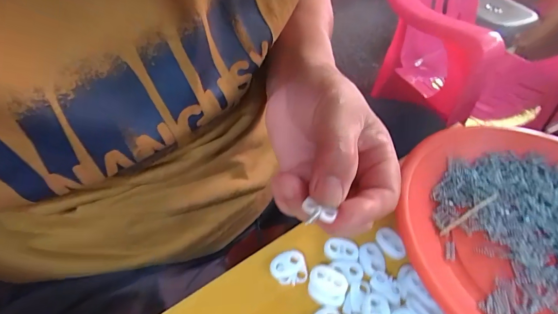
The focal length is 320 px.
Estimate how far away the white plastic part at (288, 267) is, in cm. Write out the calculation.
Opposite edges: (269, 267), (307, 267)
Physical span: about 2.3 cm
Apparent span = 307 - 269 = 38 px
Distance = focal length * physical span / apparent span = 320 * 2.3 / 38 = 19.4 cm
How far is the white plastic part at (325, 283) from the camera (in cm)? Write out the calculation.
Opposite edges: (327, 265), (328, 306)
Physical span: about 2.3 cm
Apparent span = sqrt((328 - 327)^2 + (306 - 265)^2) = 41 px
Distance = focal length * physical span / apparent span = 320 * 2.3 / 41 = 18.0 cm
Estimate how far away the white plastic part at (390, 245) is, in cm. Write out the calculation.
Opposite edges: (380, 228), (402, 259)
Physical span: about 2.5 cm
Apparent span = sqrt((402 - 380)^2 + (259 - 228)^2) = 38 px
Distance = focal length * physical span / apparent span = 320 * 2.5 / 38 = 21.1 cm
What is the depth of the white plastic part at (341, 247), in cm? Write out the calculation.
Opposite edges: (323, 248), (358, 249)
Physical span: about 2.2 cm
Apparent span = sqrt((358 - 323)^2 + (249 - 248)^2) = 35 px
Distance = focal length * physical span / apparent span = 320 * 2.2 / 35 = 20.1 cm
